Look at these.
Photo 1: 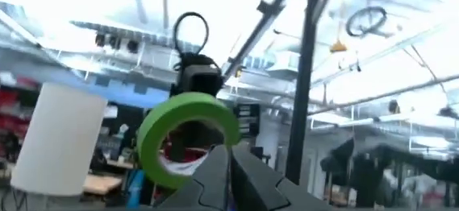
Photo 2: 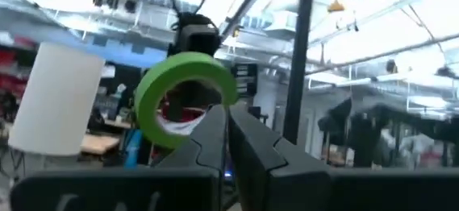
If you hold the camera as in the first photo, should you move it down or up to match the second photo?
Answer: Down
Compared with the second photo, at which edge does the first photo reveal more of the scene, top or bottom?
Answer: Top
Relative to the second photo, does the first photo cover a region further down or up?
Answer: Up
